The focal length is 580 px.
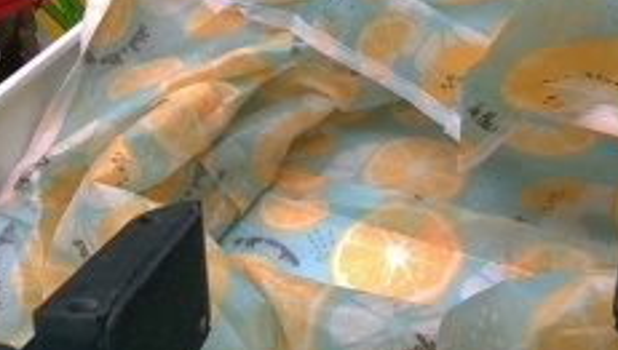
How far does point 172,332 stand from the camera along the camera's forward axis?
3.32 inches

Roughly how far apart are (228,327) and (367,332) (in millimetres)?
45

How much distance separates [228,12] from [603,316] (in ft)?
0.688

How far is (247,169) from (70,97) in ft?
0.257

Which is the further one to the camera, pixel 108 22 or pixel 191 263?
pixel 108 22

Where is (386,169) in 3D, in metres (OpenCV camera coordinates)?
(0.037, -0.002, 0.270)

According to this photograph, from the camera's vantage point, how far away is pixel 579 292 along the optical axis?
0.362ft

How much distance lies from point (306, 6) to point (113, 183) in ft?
0.350

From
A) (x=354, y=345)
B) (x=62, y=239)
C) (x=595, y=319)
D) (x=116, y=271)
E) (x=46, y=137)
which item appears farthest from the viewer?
(x=46, y=137)

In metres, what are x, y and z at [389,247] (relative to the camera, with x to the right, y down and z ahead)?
(0.033, 0.030, 0.237)

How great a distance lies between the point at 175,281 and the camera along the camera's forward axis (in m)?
0.086

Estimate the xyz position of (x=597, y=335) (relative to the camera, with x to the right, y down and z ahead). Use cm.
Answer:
(5.2, 2.9, 9.9)

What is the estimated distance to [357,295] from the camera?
0.528 ft

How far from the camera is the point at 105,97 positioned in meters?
0.253

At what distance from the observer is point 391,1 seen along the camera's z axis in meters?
0.221

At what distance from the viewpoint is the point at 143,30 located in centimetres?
26.9

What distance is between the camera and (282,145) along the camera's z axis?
264mm

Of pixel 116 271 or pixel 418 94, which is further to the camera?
pixel 418 94

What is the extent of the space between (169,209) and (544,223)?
181 millimetres

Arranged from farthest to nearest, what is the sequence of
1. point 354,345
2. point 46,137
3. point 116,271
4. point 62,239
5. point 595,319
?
1. point 46,137
2. point 62,239
3. point 354,345
4. point 595,319
5. point 116,271

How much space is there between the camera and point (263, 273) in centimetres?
17.9

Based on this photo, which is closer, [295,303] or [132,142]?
[295,303]

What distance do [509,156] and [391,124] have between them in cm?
6.3
